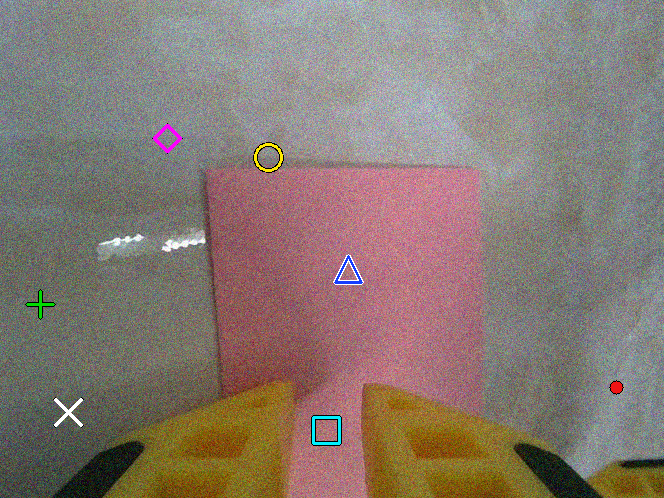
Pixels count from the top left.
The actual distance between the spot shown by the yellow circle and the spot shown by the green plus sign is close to 0.050 m.
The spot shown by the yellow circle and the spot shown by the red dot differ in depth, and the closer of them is the spot shown by the yellow circle.
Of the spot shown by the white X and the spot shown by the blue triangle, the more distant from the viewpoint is the spot shown by the blue triangle.
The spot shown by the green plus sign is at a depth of 0.066 m.
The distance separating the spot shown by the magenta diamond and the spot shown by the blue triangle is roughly 0.052 m.
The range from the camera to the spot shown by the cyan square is 0.105 m.
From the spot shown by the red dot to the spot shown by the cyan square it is 0.226 m.
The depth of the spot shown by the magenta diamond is 0.076 m.
